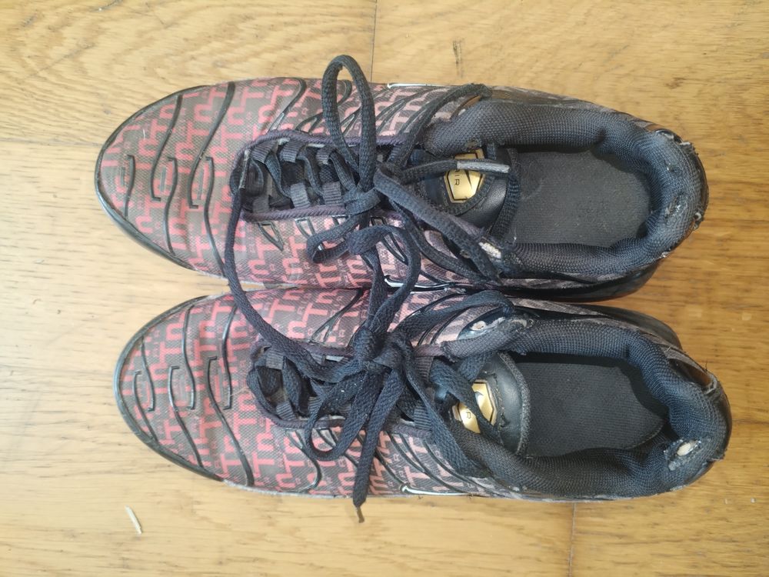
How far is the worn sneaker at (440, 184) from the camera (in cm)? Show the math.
Edges: (96, 161), (708, 188)
Real size across the view ≈ 28.1 cm
Apparent size = √((708 − 96)² + (188 − 161)²) = 613 px
Focal length ≈ 580 px
Depth = focal length × real size ÷ apparent size = 580 × 28.1 ÷ 613 = 26.6 cm
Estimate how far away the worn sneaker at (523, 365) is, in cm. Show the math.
Edges: (113, 388), (729, 399)
Real size across the view ≈ 28.2 cm
Apparent size = √((729 − 113)² + (399 − 388)²) = 616 px
Depth = focal length × real size ÷ apparent size = 580 × 28.2 ÷ 616 = 26.6 cm
